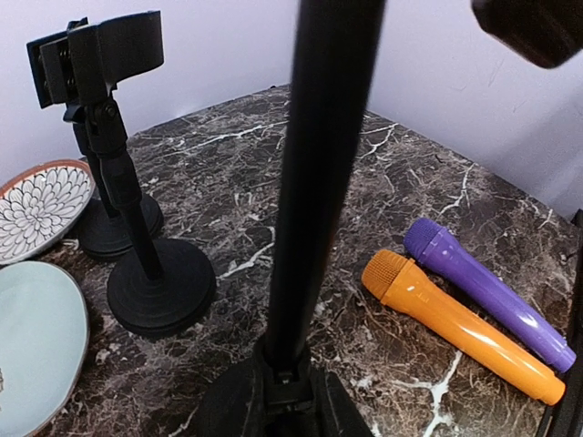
**Question:** If I draw an arrow from the microphone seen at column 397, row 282 to the gripper, does it point right or left?
**Answer:** left

**Question:** If this photo were flipped vertically, which side would the microphone be on, right or left?
**Answer:** right

